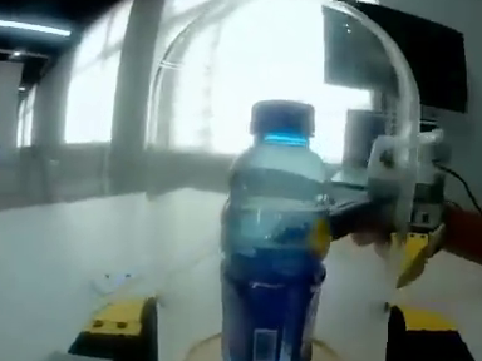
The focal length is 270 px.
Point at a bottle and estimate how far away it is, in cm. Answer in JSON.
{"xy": [274, 213], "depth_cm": 13.3}
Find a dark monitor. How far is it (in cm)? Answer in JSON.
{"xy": [433, 50], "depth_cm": 81.6}
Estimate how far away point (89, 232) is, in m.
0.505
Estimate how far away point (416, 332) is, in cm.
8.0
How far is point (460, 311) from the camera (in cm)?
29.1
